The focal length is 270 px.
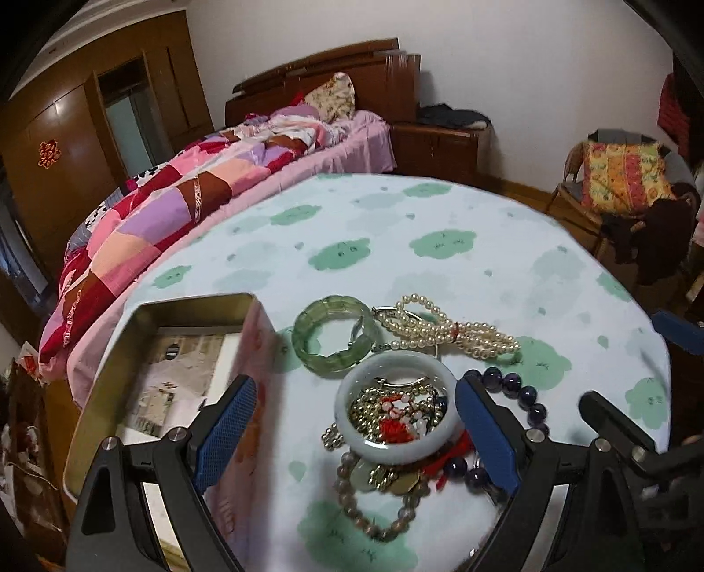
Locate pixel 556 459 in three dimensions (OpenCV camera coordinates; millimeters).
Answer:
(58, 45, 52)

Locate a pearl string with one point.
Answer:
(445,330)

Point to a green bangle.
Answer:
(308,339)

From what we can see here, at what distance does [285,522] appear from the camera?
0.116m

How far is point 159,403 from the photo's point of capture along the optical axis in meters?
0.176

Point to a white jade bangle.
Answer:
[423, 445]

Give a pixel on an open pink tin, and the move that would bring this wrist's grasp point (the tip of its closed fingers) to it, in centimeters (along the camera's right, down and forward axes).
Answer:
[185, 308], offset (-15.1, -3.0, 7.8)

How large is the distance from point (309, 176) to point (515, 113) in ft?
4.388

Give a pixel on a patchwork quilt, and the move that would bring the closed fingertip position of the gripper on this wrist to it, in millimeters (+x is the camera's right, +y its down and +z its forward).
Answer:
[185, 207], offset (-564, -354, 602)

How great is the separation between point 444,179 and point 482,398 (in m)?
1.579

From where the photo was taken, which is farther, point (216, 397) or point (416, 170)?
point (416, 170)

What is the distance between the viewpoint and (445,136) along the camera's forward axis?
3.927 feet

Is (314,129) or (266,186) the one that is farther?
(314,129)

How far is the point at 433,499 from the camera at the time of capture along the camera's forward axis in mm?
117

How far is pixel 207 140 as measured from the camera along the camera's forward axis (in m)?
1.102

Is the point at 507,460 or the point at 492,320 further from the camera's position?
the point at 492,320

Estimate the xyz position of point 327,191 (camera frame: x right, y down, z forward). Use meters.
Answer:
(-0.041, -0.166, 0.375)

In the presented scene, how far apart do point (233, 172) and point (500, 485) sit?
1.121 meters

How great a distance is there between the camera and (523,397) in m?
0.140

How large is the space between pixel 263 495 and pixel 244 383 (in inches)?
3.51

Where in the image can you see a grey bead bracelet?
(352, 506)

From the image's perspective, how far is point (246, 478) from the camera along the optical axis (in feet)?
0.419

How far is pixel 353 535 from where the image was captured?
0.108 m
